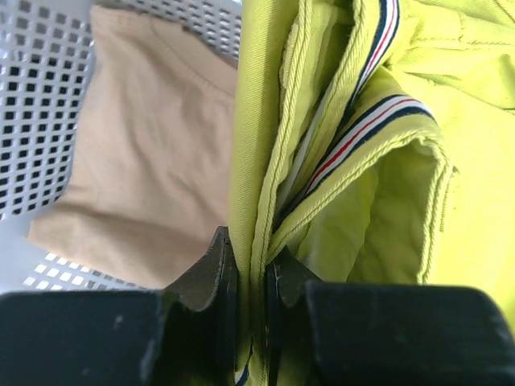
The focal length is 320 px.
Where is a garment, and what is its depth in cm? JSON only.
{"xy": [137, 216], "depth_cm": 30.1}
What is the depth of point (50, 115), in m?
0.26
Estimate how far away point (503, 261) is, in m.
0.20
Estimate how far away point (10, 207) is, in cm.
25.3
